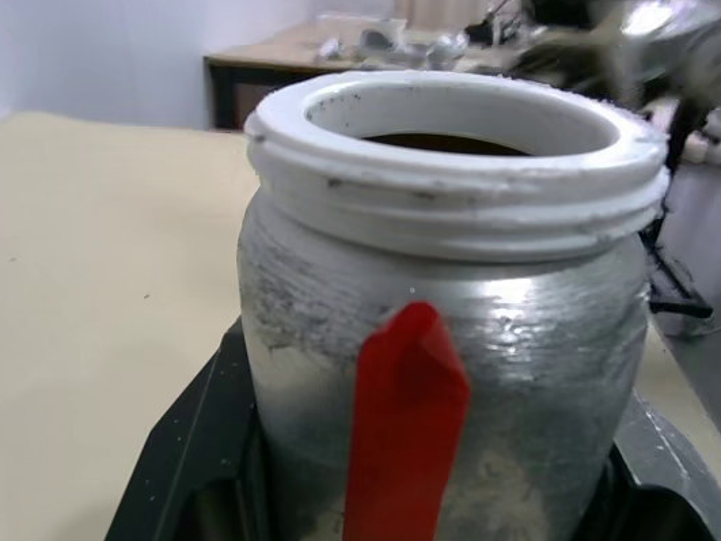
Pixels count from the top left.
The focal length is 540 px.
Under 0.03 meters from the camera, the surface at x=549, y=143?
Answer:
No.
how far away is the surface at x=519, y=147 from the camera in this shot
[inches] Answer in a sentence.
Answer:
Along the camera's viewing axis, the surface at x=519, y=147 is 2.8 inches out.
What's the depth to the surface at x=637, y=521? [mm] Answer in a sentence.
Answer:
Measured from the camera, the surface at x=637, y=521 is 59 millimeters away.
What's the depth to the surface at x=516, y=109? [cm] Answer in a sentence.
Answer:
The range from the camera to the surface at x=516, y=109 is 6.9 centimeters.
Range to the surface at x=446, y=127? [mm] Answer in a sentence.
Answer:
Seen from the camera, the surface at x=446, y=127 lies at a depth of 72 millimeters.
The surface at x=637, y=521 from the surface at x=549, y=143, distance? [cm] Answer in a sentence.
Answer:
The vector from the surface at x=637, y=521 to the surface at x=549, y=143 has a length of 4.6 centimeters.
